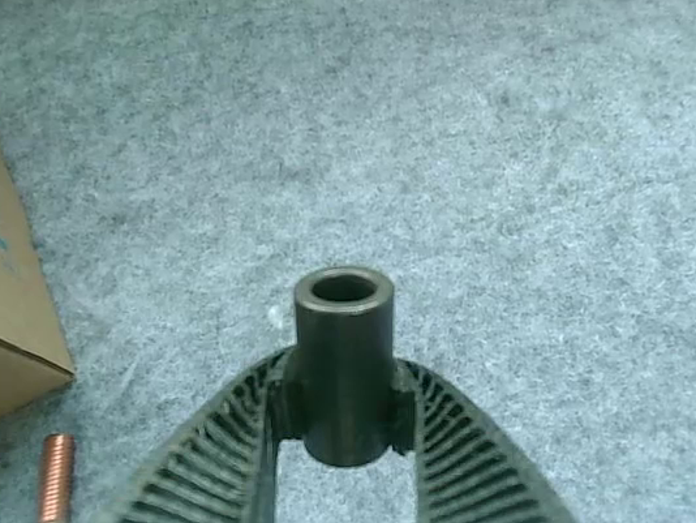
Input: Find the depth of point x=523, y=234. Give it in centimeters.
Output: 21.7 cm
Input: How far away from the viewer does point x=103, y=337 sit in centimeters?
Output: 21.8 cm
Input: please estimate depth for point x=296, y=505
Give it in centimeters.
Output: 18.8 cm
Input: How far into the scene is point x=353, y=441, counting from the camera in centimeters?
Output: 11.2 cm
